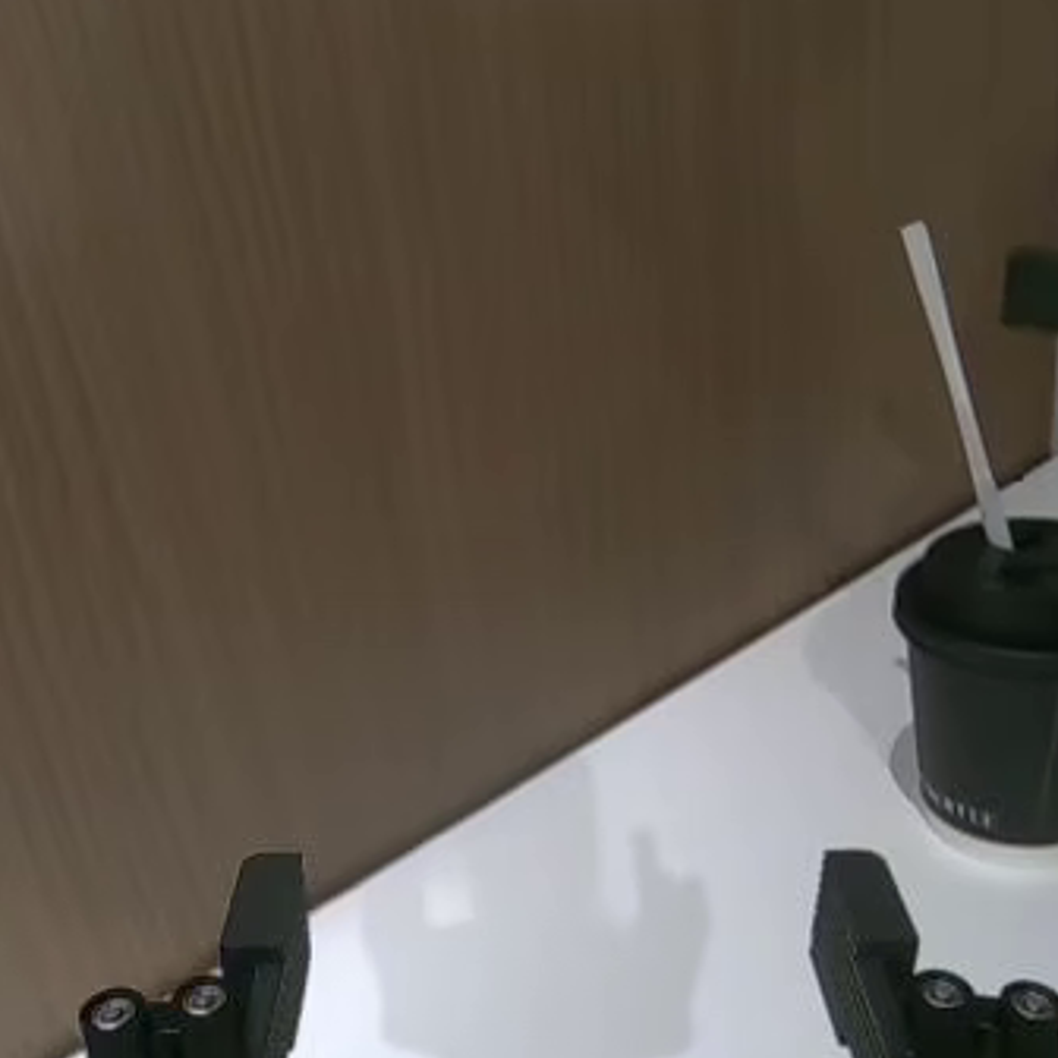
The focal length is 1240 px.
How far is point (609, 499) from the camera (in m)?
0.505
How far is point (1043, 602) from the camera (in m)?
0.379
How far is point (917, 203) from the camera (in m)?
0.579
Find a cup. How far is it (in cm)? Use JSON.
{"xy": [1040, 634], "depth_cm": 38.4}
